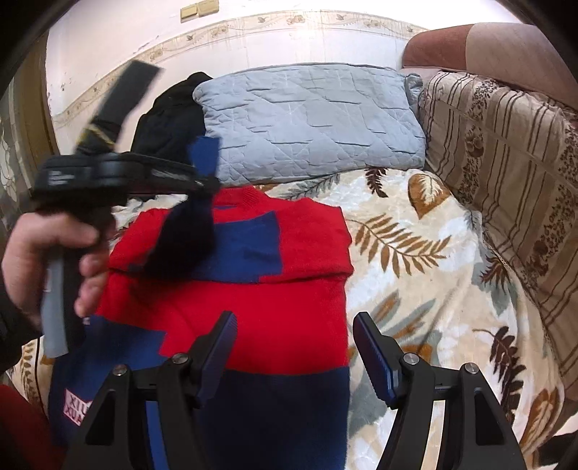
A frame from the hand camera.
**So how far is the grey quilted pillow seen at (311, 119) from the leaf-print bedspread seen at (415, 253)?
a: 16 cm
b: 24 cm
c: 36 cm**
c

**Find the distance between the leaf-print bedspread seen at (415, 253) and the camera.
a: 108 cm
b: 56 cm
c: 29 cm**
c

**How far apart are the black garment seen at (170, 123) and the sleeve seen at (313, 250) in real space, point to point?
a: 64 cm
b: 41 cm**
a

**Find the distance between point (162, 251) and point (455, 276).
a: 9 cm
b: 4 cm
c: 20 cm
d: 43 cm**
d

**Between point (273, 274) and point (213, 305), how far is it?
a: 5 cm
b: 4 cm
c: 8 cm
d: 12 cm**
c

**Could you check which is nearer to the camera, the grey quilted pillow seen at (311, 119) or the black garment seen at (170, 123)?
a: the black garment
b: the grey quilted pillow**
b

